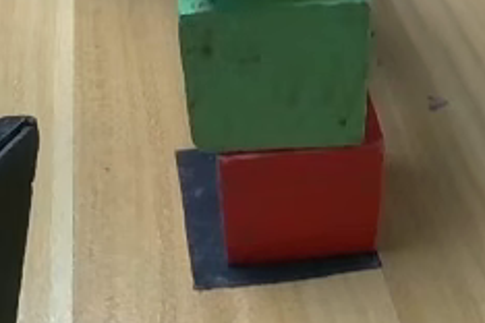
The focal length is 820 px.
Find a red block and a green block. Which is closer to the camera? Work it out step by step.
Red block: at (293, 201), depth ≈ 19.6 cm
Green block: at (274, 19), depth ≈ 16.5 cm
Compare the depths: 16.5 < 19.6
Answer: green block
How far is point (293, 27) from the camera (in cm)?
16.6
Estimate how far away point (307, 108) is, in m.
0.180
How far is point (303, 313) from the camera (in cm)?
19.8
